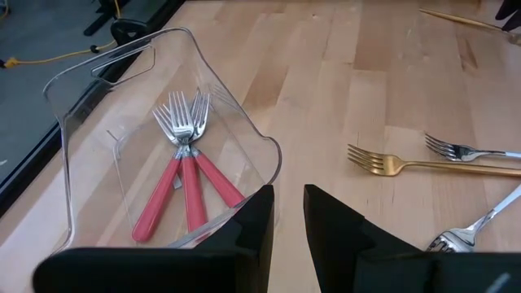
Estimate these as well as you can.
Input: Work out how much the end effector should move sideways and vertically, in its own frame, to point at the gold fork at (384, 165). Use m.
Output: You'd move 0.120 m to the right and 0.057 m down.
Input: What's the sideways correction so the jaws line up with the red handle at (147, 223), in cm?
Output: It comes to 13.2 cm to the left.
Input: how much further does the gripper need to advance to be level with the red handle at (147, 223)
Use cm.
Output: About 13.6 cm along the axis.
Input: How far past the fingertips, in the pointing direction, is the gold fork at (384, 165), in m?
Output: Around 0.163 m forward.
